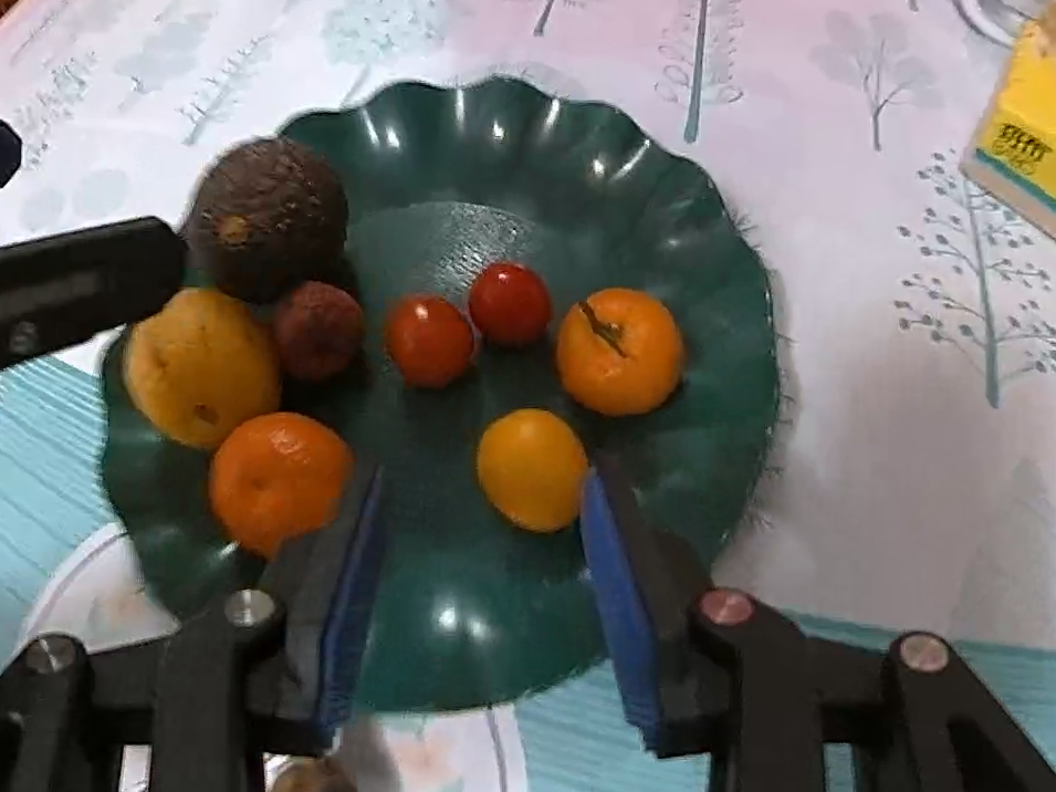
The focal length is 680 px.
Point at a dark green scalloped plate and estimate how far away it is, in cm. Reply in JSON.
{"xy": [537, 141], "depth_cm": 26.7}
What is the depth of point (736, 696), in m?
0.064
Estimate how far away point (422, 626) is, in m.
0.184
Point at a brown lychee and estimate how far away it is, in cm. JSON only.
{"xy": [319, 329], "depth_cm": 21.5}
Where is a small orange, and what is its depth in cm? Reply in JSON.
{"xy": [532, 469], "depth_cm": 18.4}
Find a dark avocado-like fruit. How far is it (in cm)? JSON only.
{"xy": [267, 218], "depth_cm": 20.8}
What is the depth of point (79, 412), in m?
0.252
